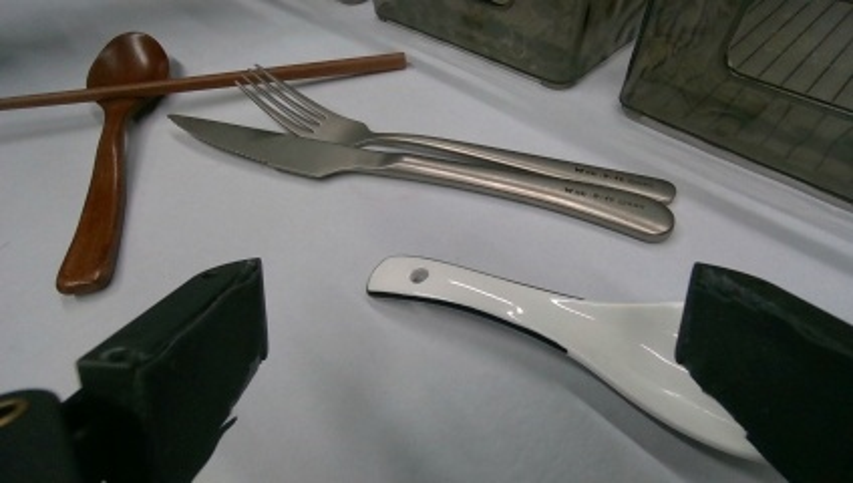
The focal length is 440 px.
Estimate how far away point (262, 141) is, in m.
0.200
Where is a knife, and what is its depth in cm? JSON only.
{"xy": [620, 210], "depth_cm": 15.9}
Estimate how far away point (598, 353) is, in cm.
12.4
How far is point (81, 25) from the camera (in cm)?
32.2
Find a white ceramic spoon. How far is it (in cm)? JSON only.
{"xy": [616, 337], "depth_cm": 12.8}
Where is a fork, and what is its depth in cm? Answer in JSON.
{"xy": [306, 119], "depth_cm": 21.1}
